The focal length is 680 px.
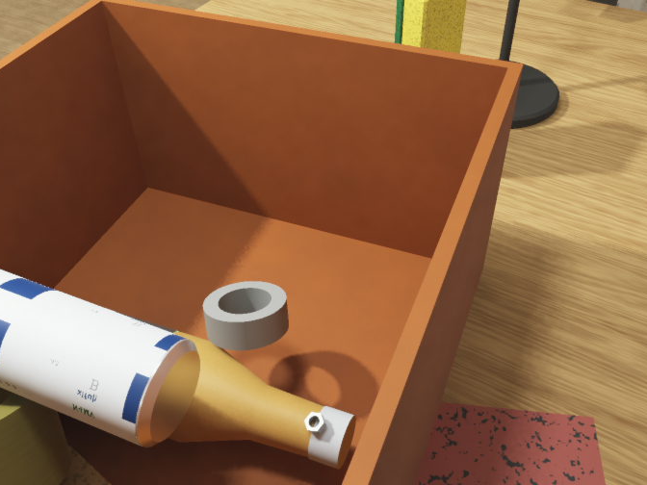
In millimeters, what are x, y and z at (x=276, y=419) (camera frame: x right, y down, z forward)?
(-25, 96, 372)

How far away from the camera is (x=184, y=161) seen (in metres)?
0.555

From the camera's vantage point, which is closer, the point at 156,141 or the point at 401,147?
the point at 401,147

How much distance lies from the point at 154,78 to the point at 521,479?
372 millimetres

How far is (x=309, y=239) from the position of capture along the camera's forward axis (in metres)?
0.541

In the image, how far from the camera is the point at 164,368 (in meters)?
0.305

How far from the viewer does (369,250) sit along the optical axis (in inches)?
20.87

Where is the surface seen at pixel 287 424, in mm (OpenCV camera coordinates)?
(-20, 99, 370)

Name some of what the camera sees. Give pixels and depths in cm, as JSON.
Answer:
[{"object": "nut", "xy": [310, 421], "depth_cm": 36.6}, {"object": "can", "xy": [58, 350], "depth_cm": 31.0}]

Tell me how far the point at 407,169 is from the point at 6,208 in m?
0.268

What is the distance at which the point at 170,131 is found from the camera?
53.9cm

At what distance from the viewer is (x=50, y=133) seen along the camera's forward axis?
0.465m

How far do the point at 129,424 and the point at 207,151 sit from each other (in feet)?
0.922

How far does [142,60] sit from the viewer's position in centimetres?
50.2

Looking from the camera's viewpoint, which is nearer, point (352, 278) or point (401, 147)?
point (401, 147)

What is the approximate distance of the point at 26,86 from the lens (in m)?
0.434

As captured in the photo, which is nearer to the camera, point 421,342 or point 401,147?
point 421,342

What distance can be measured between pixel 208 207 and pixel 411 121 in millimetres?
204
